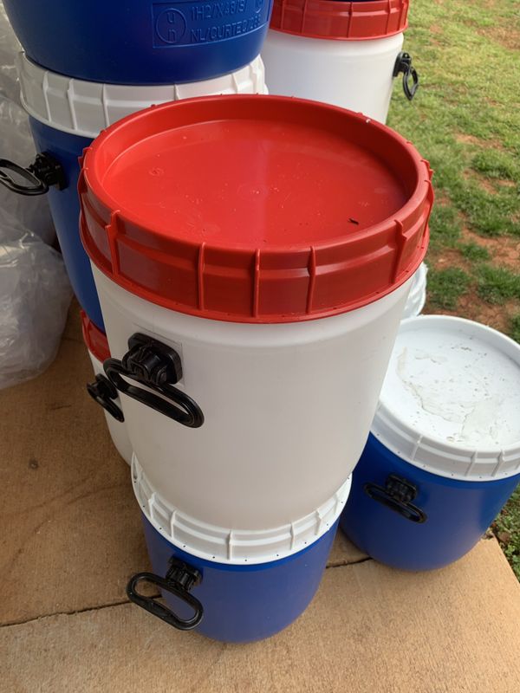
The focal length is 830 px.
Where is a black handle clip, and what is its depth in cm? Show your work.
Pixel: (154, 378)
Edge pixels: (126, 352), (201, 425)
Apparent size = √((201 - 126)² + (425 - 352)²) = 105 px
True size ≈ 11.8 cm
Distance = focal length × true size / apparent size = 830 × 11.8 / 105 = 93.3 cm
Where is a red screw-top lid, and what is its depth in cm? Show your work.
Pixel: (256, 207)
Edge pixels: (81, 199), (427, 215)
Apparent size = √((427 - 81)² + (215 - 199)²) = 346 px
True size ≈ 40.6 cm
Distance = focal length × true size / apparent size = 830 × 40.6 / 346 = 97.4 cm
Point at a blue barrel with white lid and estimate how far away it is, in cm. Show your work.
Pixel: (230, 567)
Edge pixels: (133, 576), (322, 571)
Apparent size = √((322 - 133)² + (576 - 571)²) = 189 px
True size ≈ 29.2 cm
Distance = focal length × true size / apparent size = 830 × 29.2 / 189 = 128.2 cm
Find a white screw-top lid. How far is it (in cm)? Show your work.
Pixel: (114, 99)
Edge pixels: (22, 102), (263, 85)
Apparent size = √((263 - 22)² + (102 - 85)²) = 242 px
True size ≈ 34.8 cm
Distance = focal length × true size / apparent size = 830 × 34.8 / 242 = 119.4 cm
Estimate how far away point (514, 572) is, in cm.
163.3
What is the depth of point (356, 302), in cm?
91.0
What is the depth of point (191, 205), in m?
0.970
